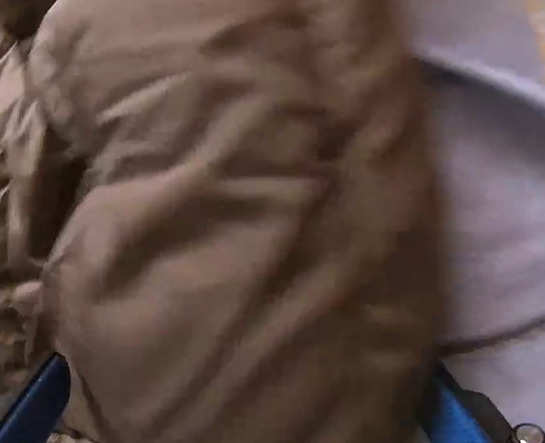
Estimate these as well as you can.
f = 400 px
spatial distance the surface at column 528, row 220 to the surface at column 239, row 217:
3 in
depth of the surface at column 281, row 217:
3 in
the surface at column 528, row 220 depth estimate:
3 in
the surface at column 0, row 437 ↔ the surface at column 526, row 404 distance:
5 in
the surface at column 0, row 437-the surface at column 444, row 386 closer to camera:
The surface at column 0, row 437
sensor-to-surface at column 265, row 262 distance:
3 in
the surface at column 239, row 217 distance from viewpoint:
3 in
